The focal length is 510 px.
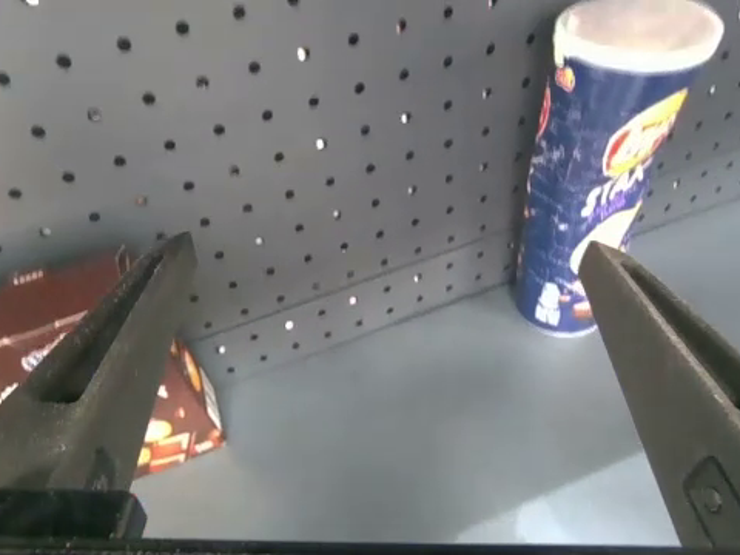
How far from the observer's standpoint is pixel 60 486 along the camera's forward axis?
66 mm

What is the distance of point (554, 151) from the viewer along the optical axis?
0.290 m

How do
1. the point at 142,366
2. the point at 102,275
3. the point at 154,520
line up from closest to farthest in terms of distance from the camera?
the point at 142,366
the point at 102,275
the point at 154,520

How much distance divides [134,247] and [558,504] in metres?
0.269

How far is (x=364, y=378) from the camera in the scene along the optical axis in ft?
1.164

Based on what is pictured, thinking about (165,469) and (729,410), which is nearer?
(729,410)

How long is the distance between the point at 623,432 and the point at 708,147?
0.742ft

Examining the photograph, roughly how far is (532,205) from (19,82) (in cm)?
27.3

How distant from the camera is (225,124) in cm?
22.9

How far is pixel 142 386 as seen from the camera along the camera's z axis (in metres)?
0.093

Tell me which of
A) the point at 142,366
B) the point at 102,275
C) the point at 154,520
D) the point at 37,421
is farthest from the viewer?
the point at 154,520

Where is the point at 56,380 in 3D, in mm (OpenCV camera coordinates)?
(-50, 16, 78)

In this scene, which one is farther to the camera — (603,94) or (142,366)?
(603,94)

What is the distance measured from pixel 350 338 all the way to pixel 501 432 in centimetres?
11.9

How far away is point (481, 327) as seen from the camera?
38.3cm

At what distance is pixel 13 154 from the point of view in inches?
7.90

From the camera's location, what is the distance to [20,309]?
0.207 meters

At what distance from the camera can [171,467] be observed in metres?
0.313

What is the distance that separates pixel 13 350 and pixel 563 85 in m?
0.283

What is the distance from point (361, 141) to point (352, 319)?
13.5 cm

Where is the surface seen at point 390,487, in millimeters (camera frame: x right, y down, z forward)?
(12, 124, 301)

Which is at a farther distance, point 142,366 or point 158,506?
point 158,506

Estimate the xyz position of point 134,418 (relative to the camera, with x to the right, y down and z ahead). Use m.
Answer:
(-0.043, 0.026, 0.090)
